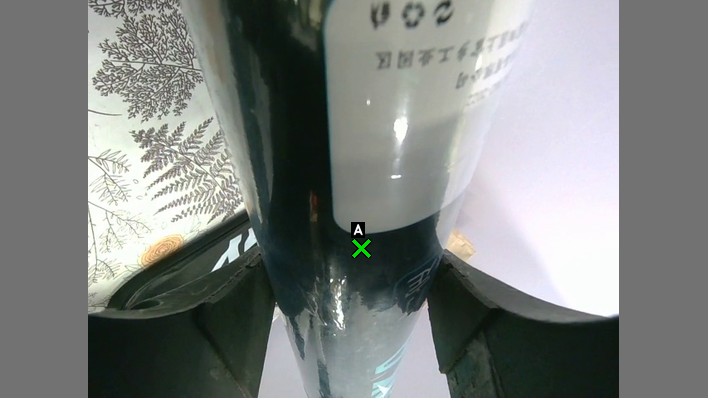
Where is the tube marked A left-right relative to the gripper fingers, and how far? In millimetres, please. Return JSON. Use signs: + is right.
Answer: {"right_mm": 4}
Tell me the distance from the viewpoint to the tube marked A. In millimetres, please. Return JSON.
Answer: {"answer_mm": 83}
